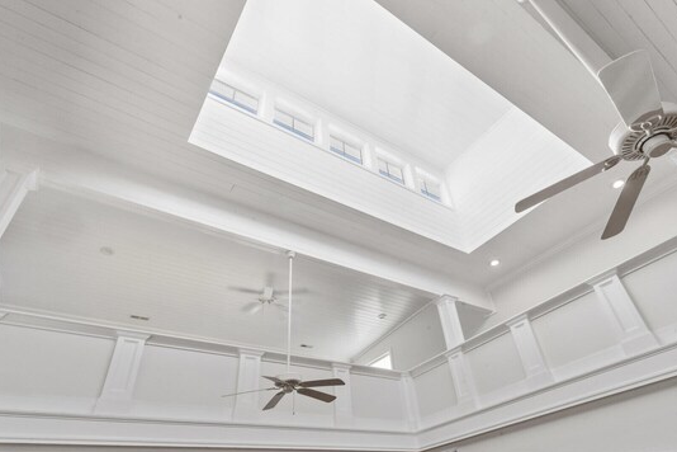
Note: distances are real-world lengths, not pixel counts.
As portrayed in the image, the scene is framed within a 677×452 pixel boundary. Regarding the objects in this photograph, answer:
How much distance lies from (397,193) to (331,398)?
10.4 feet

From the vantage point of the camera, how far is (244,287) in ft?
22.7

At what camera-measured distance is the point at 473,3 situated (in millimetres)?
3458

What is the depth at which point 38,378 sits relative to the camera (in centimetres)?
373

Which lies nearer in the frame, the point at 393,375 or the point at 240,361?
the point at 240,361

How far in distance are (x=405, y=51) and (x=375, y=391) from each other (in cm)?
479

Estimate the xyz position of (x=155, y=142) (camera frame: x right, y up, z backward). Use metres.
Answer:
(-1.99, 0.90, -4.50)

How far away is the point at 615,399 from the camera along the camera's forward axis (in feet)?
11.6

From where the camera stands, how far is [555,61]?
3.88 m

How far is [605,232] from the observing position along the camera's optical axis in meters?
2.91

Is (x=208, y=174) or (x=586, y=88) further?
(x=208, y=174)

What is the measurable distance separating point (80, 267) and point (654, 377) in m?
7.27

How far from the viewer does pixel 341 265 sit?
5.75m

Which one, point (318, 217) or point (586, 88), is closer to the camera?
point (586, 88)

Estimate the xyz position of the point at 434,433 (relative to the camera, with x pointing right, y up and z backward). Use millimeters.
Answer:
(1286, -2777, -5164)

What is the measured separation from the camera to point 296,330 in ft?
27.0

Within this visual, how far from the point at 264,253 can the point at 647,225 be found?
5.45 m

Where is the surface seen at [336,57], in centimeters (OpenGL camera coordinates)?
(-1, 239, -578)

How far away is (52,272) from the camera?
624 centimetres

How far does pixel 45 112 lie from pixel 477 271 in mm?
6195

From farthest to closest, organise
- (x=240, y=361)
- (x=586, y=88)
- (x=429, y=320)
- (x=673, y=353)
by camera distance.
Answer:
(x=429, y=320), (x=240, y=361), (x=586, y=88), (x=673, y=353)

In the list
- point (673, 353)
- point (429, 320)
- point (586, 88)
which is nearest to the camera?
point (673, 353)

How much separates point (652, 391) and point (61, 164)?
6.25 meters
